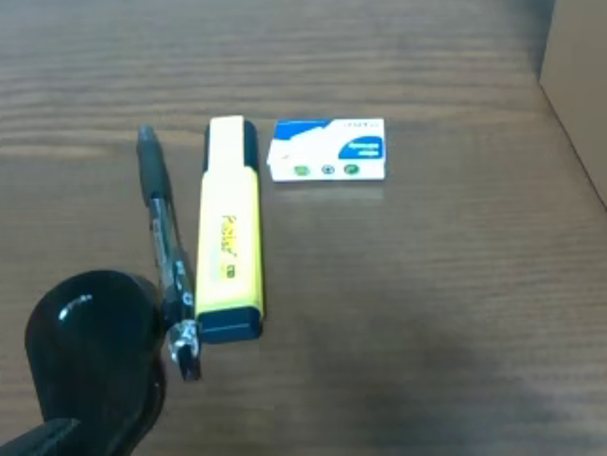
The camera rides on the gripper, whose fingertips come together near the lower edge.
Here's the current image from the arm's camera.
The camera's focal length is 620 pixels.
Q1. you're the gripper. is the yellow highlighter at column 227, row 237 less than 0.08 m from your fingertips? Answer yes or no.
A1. no

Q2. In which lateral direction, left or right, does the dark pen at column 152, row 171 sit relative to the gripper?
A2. left

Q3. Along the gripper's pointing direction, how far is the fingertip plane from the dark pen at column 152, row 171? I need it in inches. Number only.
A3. 8

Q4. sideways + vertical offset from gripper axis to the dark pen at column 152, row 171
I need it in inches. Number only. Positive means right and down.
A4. (-4, 1)

